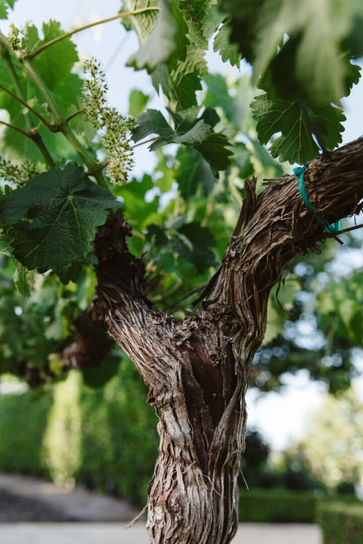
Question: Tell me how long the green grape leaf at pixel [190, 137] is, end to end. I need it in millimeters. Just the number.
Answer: 90

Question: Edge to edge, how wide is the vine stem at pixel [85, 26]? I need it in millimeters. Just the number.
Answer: 4

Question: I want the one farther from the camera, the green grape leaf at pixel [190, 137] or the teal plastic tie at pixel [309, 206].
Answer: green grape leaf

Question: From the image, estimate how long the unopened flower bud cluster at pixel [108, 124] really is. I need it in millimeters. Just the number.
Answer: 106

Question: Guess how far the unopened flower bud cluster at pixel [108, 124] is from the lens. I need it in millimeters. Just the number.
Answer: 600

